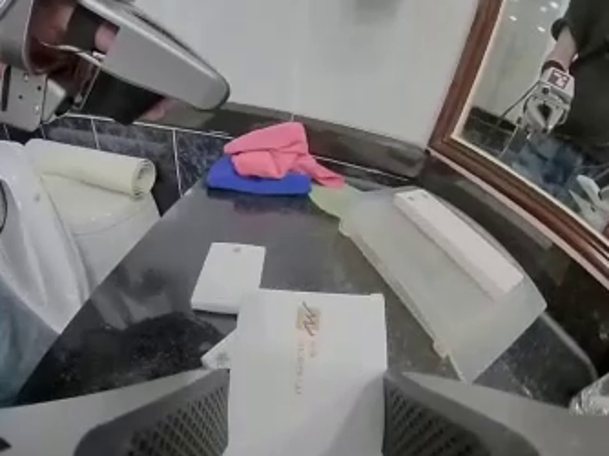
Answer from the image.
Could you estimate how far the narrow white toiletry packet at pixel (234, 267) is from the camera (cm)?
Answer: around 28 cm
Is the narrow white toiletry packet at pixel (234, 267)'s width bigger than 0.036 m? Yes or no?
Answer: yes
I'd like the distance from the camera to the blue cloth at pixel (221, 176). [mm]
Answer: around 398 mm
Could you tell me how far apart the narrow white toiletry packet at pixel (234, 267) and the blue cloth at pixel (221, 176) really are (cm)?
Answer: around 18 cm
